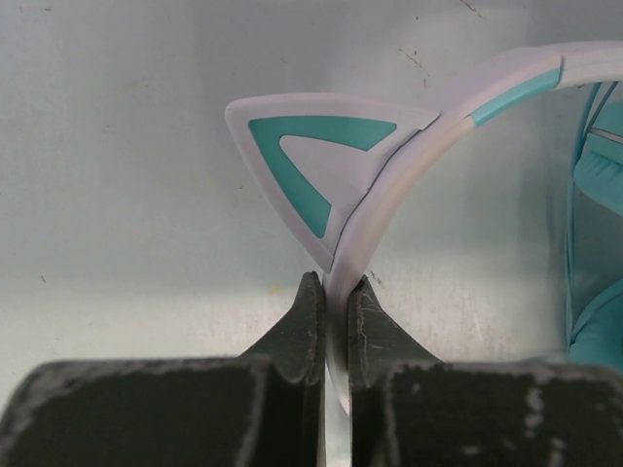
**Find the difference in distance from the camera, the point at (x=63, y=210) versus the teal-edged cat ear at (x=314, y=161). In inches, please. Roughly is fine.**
roughly 2 inches

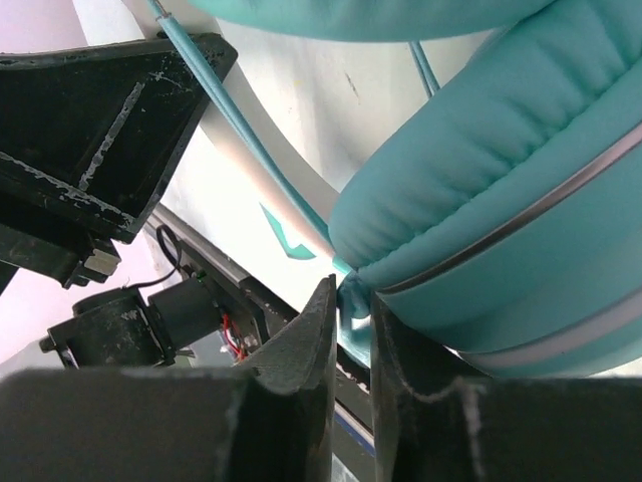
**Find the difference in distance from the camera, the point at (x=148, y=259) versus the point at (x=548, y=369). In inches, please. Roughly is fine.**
roughly 25 inches

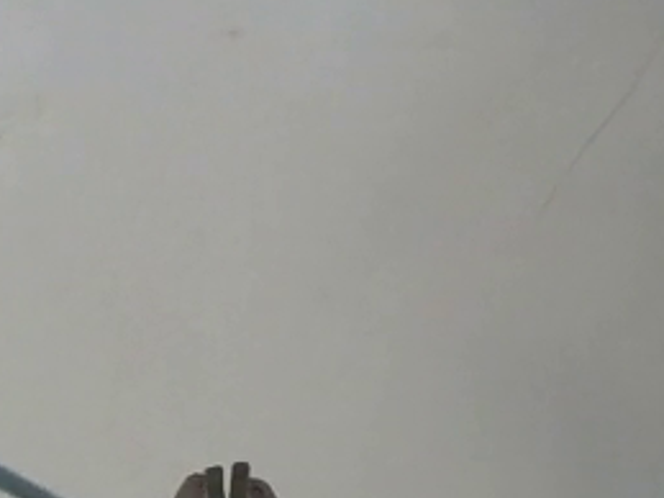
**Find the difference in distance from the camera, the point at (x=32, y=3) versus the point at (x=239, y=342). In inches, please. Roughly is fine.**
roughly 3 inches

